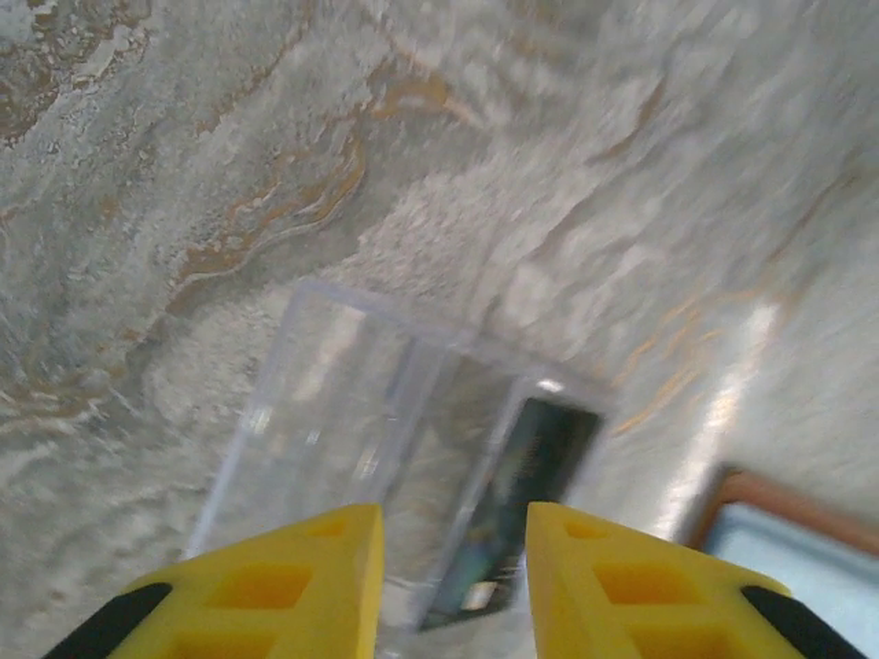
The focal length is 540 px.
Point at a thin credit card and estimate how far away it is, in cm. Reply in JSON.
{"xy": [551, 438], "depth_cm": 20.9}
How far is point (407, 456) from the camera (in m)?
0.21
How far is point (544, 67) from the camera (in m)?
0.20
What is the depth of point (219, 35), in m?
0.19
